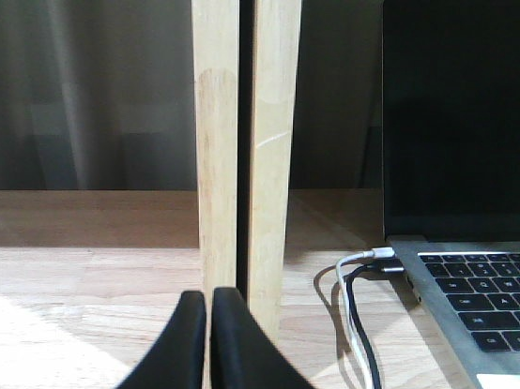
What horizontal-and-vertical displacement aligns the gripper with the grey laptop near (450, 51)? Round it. right 21 cm, then up 5 cm
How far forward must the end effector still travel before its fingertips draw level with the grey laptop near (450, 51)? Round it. around 32 cm
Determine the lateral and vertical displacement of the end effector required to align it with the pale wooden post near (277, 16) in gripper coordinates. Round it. right 3 cm, then up 7 cm
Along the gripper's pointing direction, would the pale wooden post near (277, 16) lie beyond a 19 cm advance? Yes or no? no
